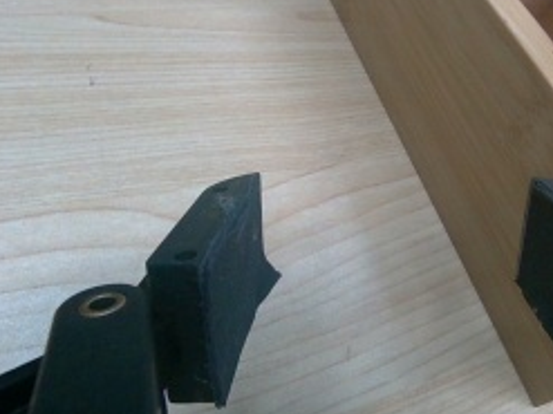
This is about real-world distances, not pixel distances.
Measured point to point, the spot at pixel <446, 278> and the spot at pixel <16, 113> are 16 cm apart.
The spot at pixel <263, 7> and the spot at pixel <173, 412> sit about 18 cm from each other.
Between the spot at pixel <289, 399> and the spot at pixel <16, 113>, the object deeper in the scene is the spot at pixel <16, 113>.
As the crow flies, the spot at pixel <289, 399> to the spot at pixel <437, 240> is 8 cm.
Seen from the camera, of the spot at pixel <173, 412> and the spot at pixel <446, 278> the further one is the spot at pixel <446, 278>.
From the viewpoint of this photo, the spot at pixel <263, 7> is 24 cm away.
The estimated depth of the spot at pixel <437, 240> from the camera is 17 cm.
